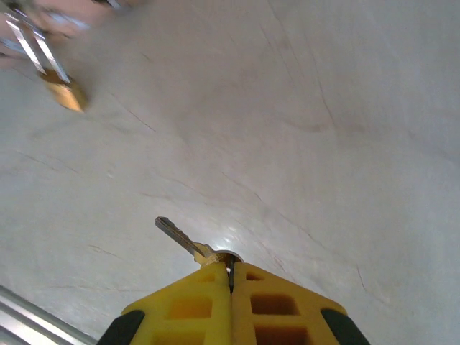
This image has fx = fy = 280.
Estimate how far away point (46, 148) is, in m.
0.248
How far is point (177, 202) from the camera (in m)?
0.211
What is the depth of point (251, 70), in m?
0.178
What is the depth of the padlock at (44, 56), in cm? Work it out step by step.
Real size: about 1.6 cm
Edge pixels: (34, 64), (52, 52)
Size in pixels = sqrt((52 - 34)^2 + (64 - 52)^2) = 22 px
Depth = focal length * real size / size in pixels = 280 * 1.6 / 22 = 20.4 cm
